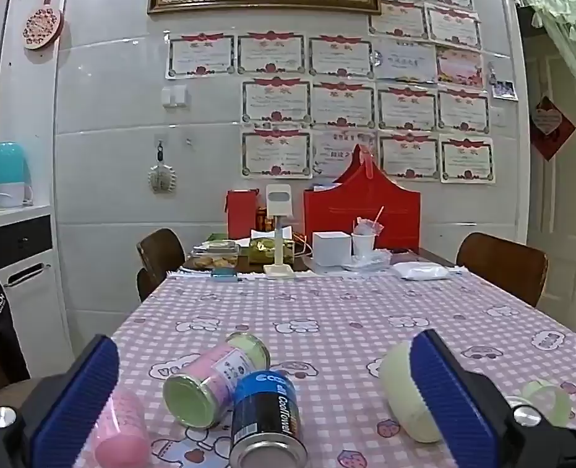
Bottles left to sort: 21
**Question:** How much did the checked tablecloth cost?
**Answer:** Can't tell from the photo.

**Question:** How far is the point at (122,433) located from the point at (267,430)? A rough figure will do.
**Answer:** Approx. 13 cm

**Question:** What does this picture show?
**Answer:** A gripper is over a table with a checked cloth and several bottles lying or standing on it, with chairs, a red object and a wall of framed certificates behind.

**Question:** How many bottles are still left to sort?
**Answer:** 21 bottles

